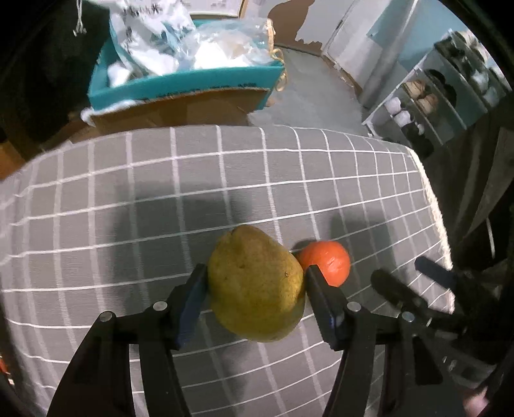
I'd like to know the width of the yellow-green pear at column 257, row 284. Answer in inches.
2

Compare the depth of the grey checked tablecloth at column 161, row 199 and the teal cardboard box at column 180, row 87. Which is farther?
teal cardboard box

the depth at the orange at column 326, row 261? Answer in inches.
6

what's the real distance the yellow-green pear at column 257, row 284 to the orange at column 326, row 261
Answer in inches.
3

